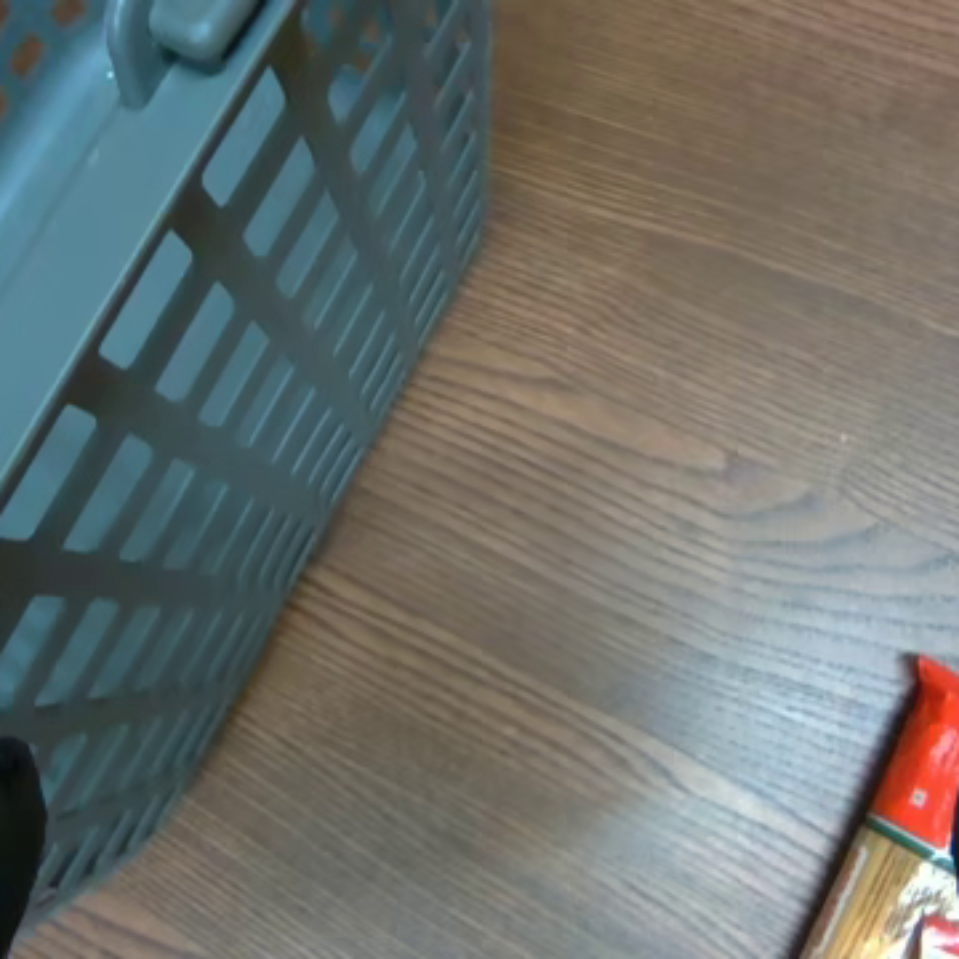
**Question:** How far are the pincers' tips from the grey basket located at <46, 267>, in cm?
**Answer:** 8.9

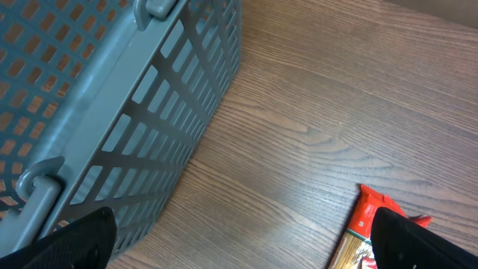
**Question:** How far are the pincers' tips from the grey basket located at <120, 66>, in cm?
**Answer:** 9.2

